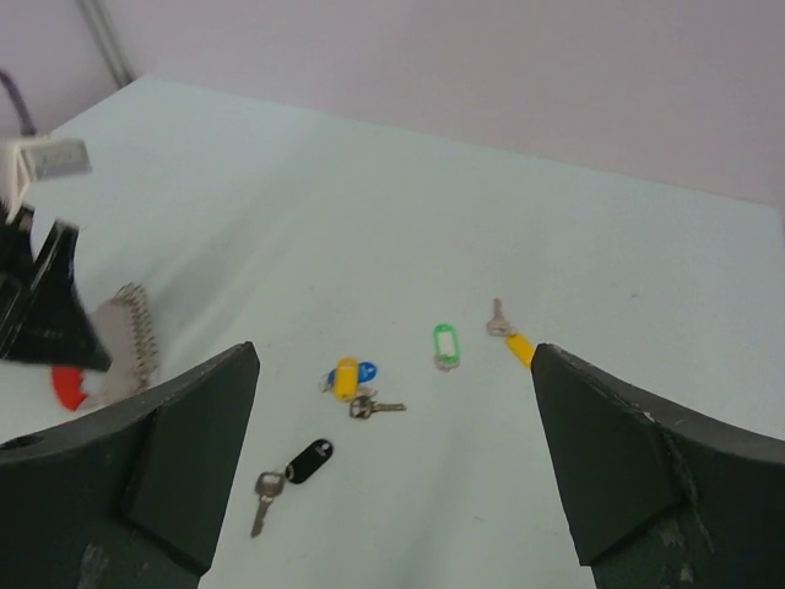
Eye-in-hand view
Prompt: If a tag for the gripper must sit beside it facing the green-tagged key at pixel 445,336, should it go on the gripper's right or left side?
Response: right

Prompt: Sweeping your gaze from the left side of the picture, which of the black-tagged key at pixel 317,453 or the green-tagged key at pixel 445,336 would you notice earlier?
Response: the black-tagged key

